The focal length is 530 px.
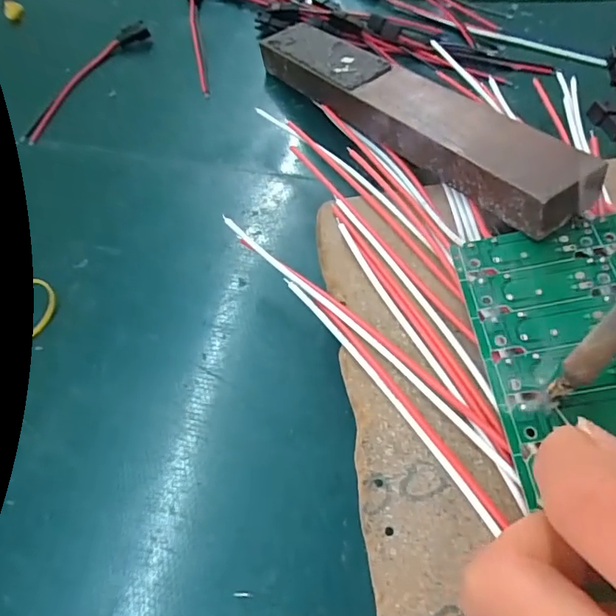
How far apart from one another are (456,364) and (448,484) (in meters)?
0.037

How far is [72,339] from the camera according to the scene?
21.3 cm

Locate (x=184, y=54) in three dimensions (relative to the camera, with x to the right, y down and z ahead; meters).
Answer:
(-0.072, -0.149, 0.309)

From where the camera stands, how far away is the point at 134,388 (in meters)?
0.201

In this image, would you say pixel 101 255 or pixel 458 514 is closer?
pixel 458 514

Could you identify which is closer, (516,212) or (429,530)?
(429,530)

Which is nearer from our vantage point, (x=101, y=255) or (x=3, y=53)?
(x=101, y=255)

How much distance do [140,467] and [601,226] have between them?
17.5cm

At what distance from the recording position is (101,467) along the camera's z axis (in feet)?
0.609

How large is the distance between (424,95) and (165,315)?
0.447ft

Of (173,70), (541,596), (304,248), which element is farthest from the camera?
(173,70)

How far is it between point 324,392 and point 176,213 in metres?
0.111

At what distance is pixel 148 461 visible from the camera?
0.186 m

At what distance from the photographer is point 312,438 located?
0.613 feet

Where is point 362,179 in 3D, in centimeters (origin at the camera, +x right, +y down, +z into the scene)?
(2.2, -5.1, 20.9)

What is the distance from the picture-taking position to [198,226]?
239 mm

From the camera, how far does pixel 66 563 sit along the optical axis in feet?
0.561

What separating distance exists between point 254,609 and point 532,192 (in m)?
0.153

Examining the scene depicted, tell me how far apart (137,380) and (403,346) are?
0.103m

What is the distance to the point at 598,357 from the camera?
5.29 inches

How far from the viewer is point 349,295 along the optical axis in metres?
0.184

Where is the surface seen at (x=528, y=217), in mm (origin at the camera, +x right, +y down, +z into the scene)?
(70, -29, 167)

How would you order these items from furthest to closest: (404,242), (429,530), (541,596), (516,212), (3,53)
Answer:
1. (3,53)
2. (404,242)
3. (516,212)
4. (429,530)
5. (541,596)
